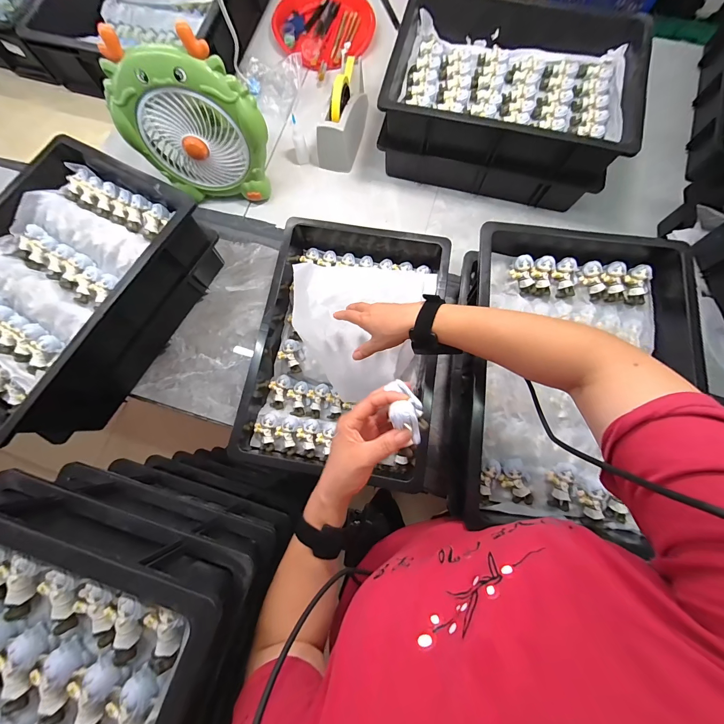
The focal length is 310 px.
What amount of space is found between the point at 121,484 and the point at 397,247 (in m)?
0.586

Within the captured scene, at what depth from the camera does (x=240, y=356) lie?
0.607 metres

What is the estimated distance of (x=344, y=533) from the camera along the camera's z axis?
35.2 cm

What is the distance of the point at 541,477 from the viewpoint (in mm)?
449

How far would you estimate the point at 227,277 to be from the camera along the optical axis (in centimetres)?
64.7

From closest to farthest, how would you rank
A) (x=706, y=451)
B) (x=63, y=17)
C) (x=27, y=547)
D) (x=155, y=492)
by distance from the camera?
(x=706, y=451) < (x=27, y=547) < (x=155, y=492) < (x=63, y=17)

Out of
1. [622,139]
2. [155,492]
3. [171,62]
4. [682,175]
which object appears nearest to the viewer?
[155,492]

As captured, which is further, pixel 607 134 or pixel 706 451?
pixel 607 134

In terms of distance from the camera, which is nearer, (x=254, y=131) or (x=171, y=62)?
(x=171, y=62)

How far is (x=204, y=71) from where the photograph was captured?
1.572 feet

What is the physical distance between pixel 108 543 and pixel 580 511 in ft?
1.917

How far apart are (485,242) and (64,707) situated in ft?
2.313

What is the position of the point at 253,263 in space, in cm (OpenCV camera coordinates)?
(-22.7, -20.5, 65.6)

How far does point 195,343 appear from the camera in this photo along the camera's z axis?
0.617 m

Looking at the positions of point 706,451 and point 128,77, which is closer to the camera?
point 706,451

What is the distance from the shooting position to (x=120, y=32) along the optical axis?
76.7 centimetres

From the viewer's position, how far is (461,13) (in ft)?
1.979

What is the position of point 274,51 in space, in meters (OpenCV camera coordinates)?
(-0.221, -0.780, 0.789)

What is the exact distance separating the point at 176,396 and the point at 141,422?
115.0 cm

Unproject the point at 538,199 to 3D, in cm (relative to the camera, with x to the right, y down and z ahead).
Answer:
(34.9, -32.0, 62.0)

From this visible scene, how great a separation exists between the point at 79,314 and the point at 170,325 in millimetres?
140

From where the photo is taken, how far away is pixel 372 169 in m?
0.709

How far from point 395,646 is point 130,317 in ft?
1.770
